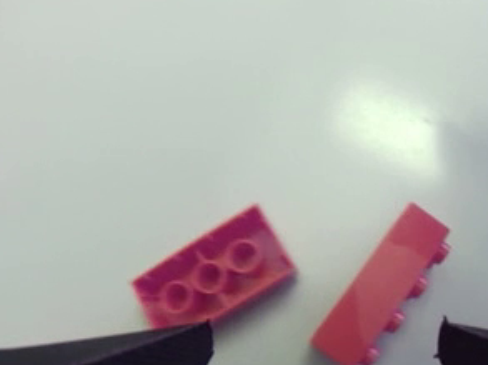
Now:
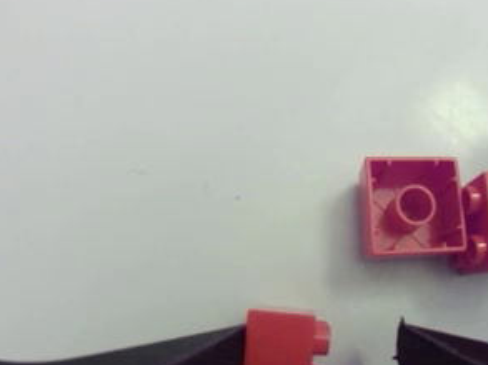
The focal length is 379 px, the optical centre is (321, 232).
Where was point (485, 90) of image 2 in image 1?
[105, 259]
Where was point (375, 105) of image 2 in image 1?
[42, 307]
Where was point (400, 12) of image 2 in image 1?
[49, 210]
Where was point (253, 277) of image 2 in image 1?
out of view
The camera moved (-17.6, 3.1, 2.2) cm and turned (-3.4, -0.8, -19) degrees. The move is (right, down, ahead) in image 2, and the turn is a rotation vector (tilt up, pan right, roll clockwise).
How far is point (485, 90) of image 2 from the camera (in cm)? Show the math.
Same point in image 1: (105, 259)
Lens distortion: too large to triangulate
Estimated depth ≈ 14.8 cm
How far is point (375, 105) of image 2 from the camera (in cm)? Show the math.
Same point in image 1: (42, 307)
Lens distortion: too large to triangulate
Estimated depth ≈ 14.5 cm
